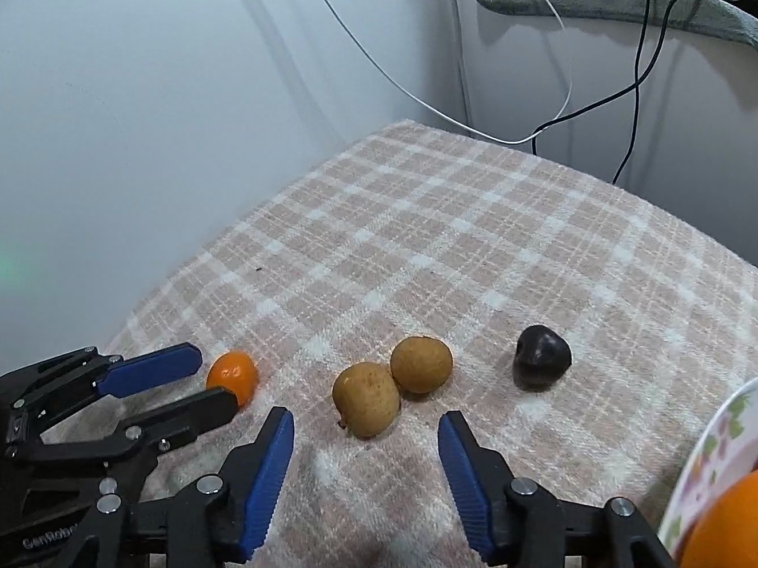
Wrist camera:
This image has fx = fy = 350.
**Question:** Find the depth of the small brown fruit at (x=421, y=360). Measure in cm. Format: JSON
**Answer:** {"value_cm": 13.9}

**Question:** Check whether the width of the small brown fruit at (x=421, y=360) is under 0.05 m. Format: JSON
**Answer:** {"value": true}

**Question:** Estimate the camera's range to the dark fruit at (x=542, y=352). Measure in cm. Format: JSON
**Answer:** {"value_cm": 12.9}

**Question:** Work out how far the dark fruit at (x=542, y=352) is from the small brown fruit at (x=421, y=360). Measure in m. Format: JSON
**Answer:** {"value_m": 0.050}

